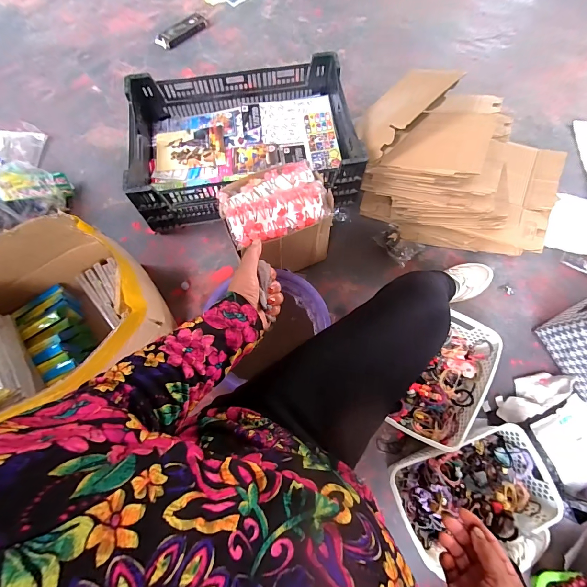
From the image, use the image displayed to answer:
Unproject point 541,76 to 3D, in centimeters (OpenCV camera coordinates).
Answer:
(93.3, -81.6, 123.4)

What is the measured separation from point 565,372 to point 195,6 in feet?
5.838

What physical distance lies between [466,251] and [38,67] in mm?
1544

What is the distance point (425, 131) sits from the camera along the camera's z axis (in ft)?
2.736

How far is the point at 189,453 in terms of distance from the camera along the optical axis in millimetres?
200

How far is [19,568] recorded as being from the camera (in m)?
0.112

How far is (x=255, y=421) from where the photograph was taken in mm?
395

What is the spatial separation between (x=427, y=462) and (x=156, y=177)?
3.243 feet

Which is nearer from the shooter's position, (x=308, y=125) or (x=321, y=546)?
(x=321, y=546)

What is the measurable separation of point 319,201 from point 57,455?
2.119 feet

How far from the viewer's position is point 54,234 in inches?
27.96

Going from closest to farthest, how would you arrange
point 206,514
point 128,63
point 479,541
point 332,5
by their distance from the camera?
point 206,514 → point 479,541 → point 128,63 → point 332,5

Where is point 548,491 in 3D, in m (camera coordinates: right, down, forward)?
(0.513, 0.397, 0.658)

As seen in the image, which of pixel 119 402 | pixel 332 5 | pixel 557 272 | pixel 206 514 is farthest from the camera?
pixel 332 5

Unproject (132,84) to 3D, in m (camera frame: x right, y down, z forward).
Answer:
(-0.439, -0.571, 0.894)

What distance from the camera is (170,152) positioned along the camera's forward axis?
95.7cm

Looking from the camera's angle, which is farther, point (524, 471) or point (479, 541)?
point (524, 471)

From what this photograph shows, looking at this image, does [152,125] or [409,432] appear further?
[152,125]

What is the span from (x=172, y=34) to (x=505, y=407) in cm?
162.4

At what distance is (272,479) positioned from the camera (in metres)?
0.212

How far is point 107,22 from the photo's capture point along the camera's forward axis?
1.249 metres

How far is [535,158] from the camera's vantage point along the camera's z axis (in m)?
0.967

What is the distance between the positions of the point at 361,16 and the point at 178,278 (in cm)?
128.8
